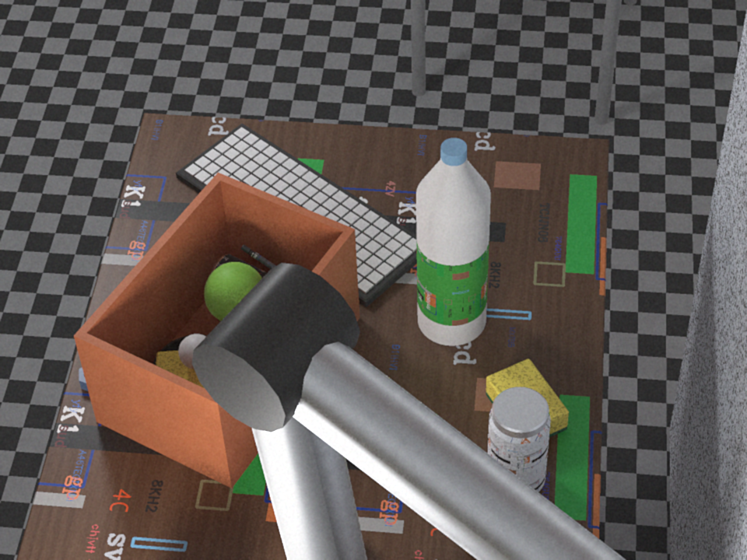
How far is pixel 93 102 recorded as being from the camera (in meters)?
3.445

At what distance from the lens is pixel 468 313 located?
2.072 m

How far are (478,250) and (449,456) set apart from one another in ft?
2.236

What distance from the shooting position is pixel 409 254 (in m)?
2.194

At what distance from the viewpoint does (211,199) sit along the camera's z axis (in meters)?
2.076

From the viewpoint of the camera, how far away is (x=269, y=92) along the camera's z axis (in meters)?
3.448

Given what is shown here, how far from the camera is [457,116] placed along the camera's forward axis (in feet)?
11.113

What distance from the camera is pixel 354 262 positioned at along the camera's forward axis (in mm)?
2058

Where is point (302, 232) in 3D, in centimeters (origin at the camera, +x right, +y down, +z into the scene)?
(-8.8, -5.8, 206.3)

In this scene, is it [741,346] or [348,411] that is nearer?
[348,411]

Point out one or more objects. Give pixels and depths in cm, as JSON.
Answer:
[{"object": "jar", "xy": [520, 434], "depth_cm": 185.7}]

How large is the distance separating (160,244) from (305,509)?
2.032ft

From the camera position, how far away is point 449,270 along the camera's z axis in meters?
2.002

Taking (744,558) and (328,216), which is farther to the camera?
(328,216)

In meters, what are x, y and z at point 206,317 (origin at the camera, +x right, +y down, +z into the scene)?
(-0.216, 0.049, 2.151)

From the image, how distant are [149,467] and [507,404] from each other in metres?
0.449

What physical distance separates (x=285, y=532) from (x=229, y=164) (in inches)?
34.99

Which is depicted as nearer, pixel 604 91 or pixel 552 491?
pixel 552 491
